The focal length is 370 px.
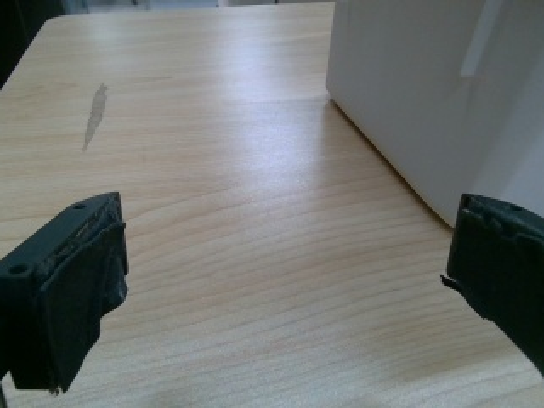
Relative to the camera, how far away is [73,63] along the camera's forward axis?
307mm

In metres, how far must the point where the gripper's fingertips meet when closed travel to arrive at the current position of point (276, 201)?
0.076

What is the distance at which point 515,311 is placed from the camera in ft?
0.258

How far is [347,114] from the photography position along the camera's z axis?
25.0cm

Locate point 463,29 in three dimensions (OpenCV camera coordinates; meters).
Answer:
(0.073, -0.067, 0.146)

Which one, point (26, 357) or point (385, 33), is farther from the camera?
point (385, 33)

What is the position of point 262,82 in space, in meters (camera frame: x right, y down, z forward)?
(-0.008, -0.097, 0.294)

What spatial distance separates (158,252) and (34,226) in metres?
0.063

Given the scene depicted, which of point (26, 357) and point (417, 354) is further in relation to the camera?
point (417, 354)

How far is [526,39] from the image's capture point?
124 mm

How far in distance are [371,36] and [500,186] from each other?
0.108m

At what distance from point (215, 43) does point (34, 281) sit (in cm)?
33.9

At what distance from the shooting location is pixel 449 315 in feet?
0.476

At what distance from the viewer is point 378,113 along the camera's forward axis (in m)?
0.214

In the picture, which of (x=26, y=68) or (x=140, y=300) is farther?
(x=26, y=68)

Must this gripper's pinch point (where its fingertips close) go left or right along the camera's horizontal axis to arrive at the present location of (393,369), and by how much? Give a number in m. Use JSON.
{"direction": "right", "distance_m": 0.039}

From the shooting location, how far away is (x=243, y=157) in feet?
0.710

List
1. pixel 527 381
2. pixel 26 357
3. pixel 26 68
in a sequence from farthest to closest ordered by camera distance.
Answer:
pixel 26 68 > pixel 527 381 > pixel 26 357

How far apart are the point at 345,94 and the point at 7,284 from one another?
0.740 feet

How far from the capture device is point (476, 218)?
3.42 inches

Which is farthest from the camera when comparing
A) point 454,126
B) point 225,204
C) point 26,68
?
point 26,68

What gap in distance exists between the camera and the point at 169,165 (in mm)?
206

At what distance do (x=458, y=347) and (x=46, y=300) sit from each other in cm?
13.3

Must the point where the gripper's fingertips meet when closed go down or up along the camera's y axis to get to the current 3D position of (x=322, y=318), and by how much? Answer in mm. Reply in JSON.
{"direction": "down", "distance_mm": 36}

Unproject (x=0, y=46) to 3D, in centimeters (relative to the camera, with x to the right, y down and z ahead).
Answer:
(-77.7, -45.1, 100.3)

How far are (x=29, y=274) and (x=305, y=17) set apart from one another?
434 mm

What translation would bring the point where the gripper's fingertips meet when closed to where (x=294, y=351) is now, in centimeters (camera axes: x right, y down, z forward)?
(0.5, 4.4, 1.6)
